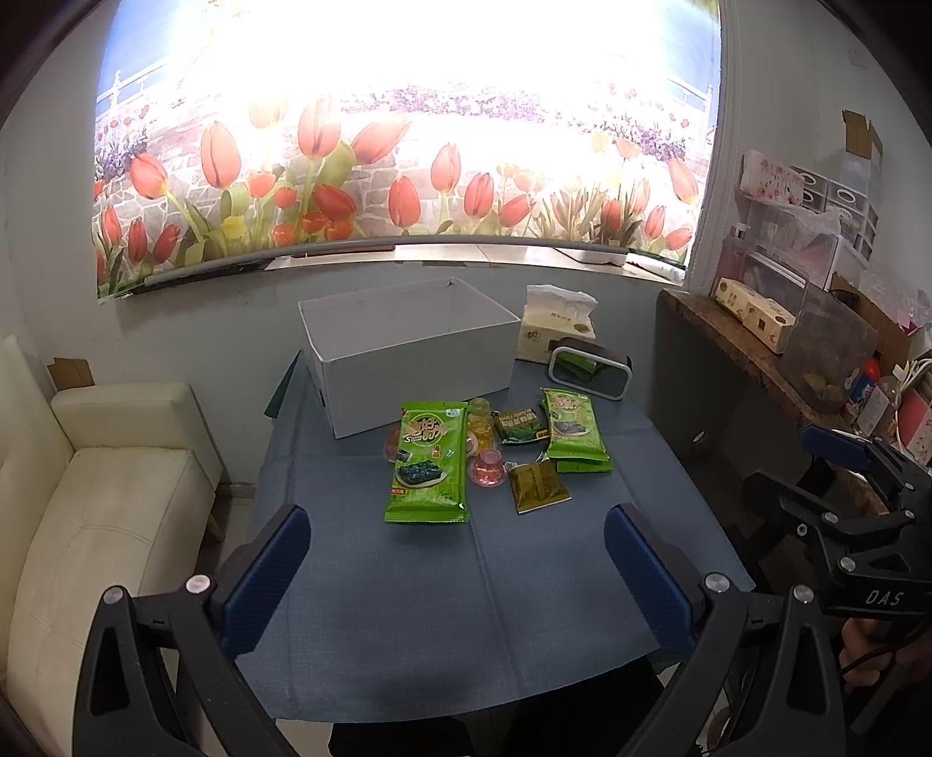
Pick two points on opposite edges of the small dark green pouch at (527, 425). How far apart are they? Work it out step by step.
Real size ≈ 6.7 cm
Opposite edges: (496, 429), (545, 423)
Apparent size = √((545 − 496)² + (429 − 423)²) = 49 px
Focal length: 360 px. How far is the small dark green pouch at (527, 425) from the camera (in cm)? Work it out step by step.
Distance = focal length × real size ÷ apparent size = 360 × 6.7 ÷ 49 = 49.2 cm
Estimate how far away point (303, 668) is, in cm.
22.7
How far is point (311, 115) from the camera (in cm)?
43.3
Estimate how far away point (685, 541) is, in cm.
35.5
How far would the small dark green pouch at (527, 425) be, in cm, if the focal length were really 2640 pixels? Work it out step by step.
Distance = focal length × real size ÷ apparent size = 2640 × 6.7 ÷ 49 = 361.0 cm
